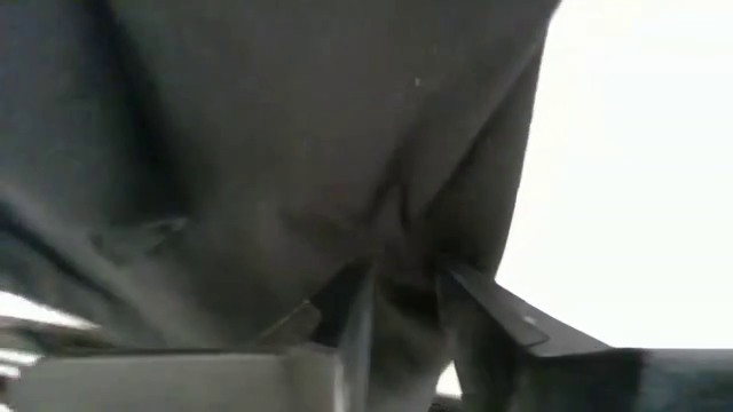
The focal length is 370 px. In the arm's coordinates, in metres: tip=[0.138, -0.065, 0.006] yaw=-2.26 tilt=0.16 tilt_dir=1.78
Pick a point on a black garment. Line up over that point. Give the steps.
Black garment: pixel (296, 127)
Going straight down, the gripper lands at: (404, 263)
Gap right in the image ≈ -0.032 m
Gap up in the image ≈ 0.041 m
Image right, in the arm's axes = (cos(yaw), sin(yaw)) = (cos(-2.26), sin(-2.26)) = (-0.636, -0.772)
Image up, in the arm's axes = (-sin(yaw), cos(yaw)) = (0.772, -0.636)
Move = gap right * image right + gap up * image up = -0.032 * (-0.636, -0.772) + 0.041 * (0.772, -0.636) = (0.052, -0.001) m
Target = tip + move = (0.138, -0.065) + (0.052, -0.001) = (0.190, -0.066) m
Length of the move = sqrt(0.052^2 + (-0.001)^2) = 0.052 m
Lined up to begin with (within 0.02 m)? 0.052 >= 0.02, so no
